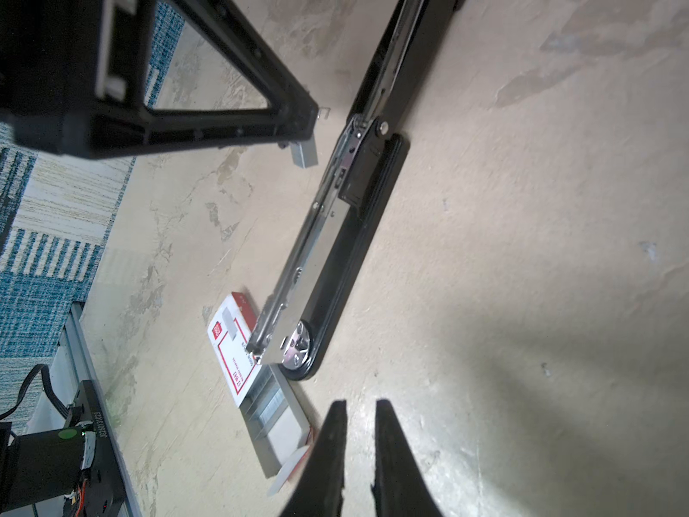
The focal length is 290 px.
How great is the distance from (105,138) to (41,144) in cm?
1.3

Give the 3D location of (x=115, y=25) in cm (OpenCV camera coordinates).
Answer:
(-5.8, -5.6, 7.7)

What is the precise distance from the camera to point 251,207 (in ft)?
0.848

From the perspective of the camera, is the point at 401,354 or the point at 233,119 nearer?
the point at 233,119

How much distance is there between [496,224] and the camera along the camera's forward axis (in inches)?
5.09

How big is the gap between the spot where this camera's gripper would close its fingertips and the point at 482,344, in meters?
0.065

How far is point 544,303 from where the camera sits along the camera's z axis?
11.2cm

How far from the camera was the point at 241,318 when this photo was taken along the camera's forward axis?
215 mm

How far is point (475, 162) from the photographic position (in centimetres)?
14.1

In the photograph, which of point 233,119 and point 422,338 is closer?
point 233,119

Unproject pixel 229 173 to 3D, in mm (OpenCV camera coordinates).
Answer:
(-114, -80, 296)

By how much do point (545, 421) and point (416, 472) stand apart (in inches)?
2.89

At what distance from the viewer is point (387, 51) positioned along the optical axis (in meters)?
0.156

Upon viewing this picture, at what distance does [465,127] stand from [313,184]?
108 millimetres

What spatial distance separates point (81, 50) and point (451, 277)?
143 mm

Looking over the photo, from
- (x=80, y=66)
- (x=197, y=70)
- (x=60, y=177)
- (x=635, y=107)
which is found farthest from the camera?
(x=60, y=177)

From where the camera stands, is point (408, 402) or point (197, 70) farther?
point (197, 70)

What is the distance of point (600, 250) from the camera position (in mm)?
104

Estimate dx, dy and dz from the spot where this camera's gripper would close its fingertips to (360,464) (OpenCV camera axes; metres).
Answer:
(0.004, 0.049, 0.054)

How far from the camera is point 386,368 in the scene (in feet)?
0.491

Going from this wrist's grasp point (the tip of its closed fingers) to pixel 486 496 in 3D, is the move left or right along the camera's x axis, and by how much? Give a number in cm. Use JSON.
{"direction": "right", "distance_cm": 5.2}

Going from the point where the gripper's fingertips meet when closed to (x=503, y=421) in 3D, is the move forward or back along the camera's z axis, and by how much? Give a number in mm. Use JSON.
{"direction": "forward", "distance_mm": 19}

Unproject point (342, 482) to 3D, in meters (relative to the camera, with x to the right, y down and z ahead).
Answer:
(0.000, 0.052, 0.072)

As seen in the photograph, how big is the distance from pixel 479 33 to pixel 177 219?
0.342 m

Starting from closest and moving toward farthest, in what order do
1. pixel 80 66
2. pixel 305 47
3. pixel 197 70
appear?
pixel 80 66 < pixel 305 47 < pixel 197 70

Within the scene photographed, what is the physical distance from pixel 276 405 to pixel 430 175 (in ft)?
0.512

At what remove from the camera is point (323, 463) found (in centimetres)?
6.8
